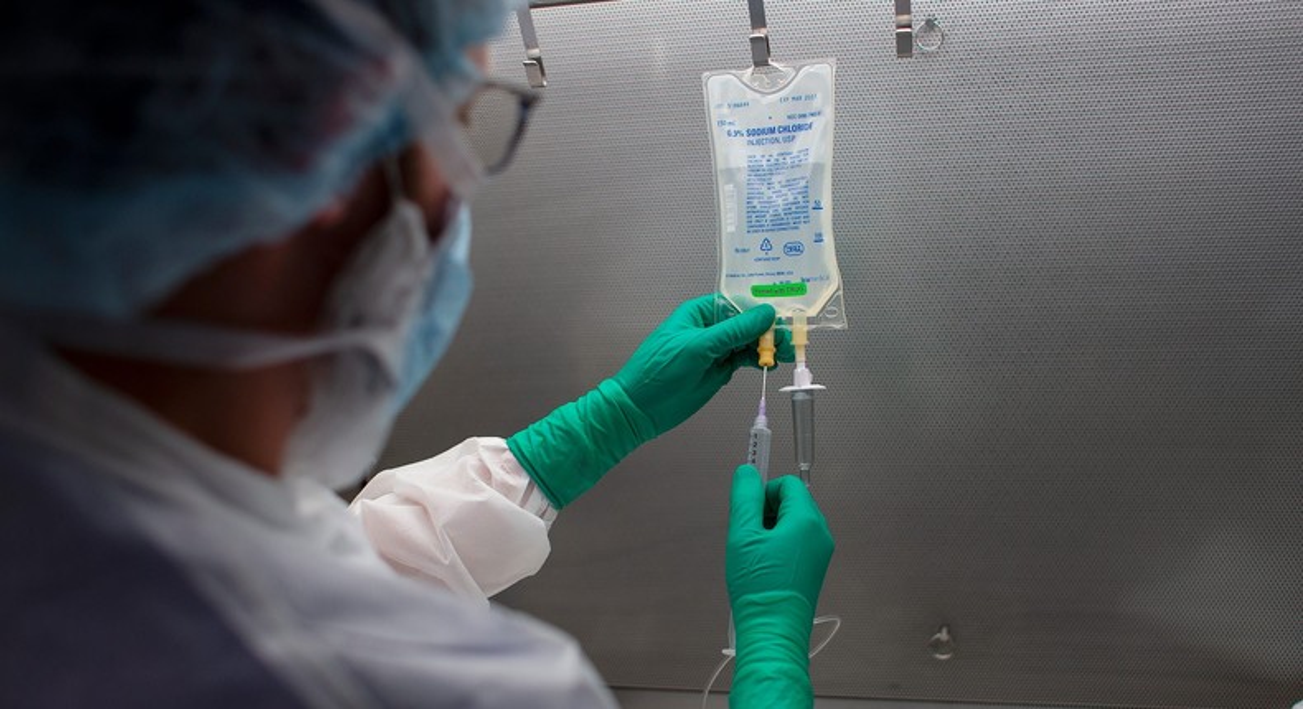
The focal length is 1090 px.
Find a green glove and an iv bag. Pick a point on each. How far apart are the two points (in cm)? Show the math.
Green glove: pixel (642, 398), depth ≈ 80.5 cm
Iv bag: pixel (776, 188), depth ≈ 77.3 cm
Difference in the image plane ≈ 17.7 cm
Depth difference = 80.5 - 77.3 = 3.2 cm
Total distance = √(difference in the image plane² + depth difference²) = √(17.7² + 3.2²) = 18.0 cm
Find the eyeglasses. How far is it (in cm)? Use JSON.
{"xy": [497, 122], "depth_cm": 61.1}
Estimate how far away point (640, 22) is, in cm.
81.7
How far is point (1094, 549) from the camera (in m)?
0.844
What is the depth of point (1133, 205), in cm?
77.2
